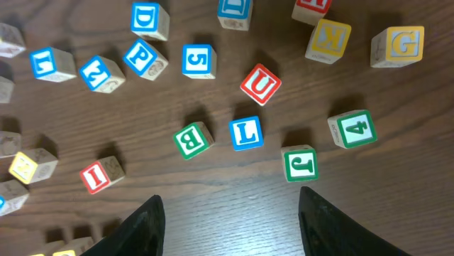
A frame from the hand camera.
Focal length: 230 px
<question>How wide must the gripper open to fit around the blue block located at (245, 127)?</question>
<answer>0.03 m.</answer>
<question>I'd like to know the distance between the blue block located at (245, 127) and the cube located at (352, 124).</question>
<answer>0.10 m.</answer>
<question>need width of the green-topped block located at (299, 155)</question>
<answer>0.03 m.</answer>
